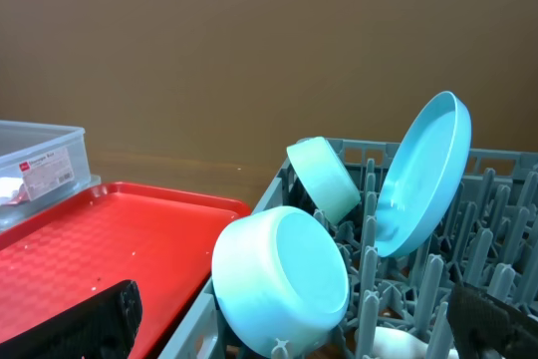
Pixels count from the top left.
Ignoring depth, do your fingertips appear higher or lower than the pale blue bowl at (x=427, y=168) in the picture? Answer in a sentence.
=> The fingertips are lower in the picture.
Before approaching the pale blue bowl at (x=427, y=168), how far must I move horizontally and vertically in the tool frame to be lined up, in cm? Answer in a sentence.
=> In the end effector's frame, pointing the fingers straight at the pale blue bowl at (x=427, y=168) calls for a shift of 15.2 centimetres right and 7.3 centimetres down.
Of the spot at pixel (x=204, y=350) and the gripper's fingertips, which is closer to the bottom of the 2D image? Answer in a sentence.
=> The spot at pixel (x=204, y=350) is nearer the bottom of the 2D image than the gripper's fingertips.
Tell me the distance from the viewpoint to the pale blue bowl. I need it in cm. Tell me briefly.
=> Depth: 37.4 centimetres.
